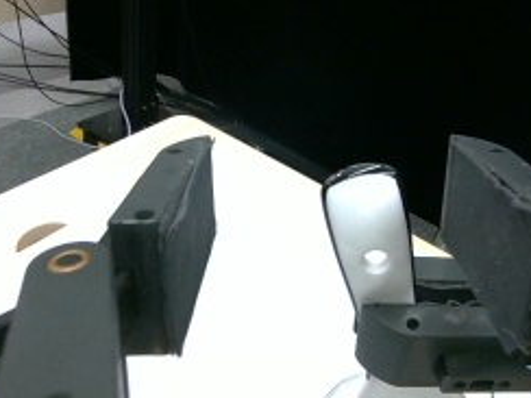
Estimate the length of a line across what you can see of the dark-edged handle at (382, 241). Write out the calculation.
Actual size ≈ 1.7 cm
Edges: (338, 253), (410, 235)
Size in pixels = √((410 − 338)² + (253 − 235)²) = 74 px
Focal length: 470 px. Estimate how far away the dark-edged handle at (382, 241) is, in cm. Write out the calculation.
Depth = focal length × actual size / size in pixels = 470 × 1.7 / 74 = 10.8 cm
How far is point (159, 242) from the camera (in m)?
0.071
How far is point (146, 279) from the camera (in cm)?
7.2
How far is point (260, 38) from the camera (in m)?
1.314
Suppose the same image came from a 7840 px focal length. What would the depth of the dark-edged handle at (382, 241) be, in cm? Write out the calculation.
Depth = focal length × actual size / size in pixels = 7840 × 1.7 / 74 = 180.1 cm
